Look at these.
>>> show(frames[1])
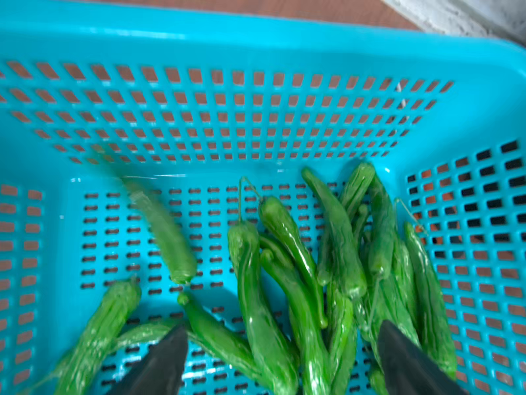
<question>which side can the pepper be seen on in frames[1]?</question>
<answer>right</answer>
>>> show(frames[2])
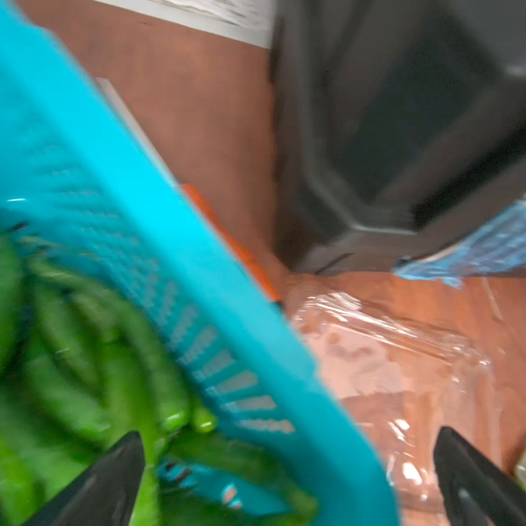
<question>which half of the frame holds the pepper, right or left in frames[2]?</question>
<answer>left</answer>
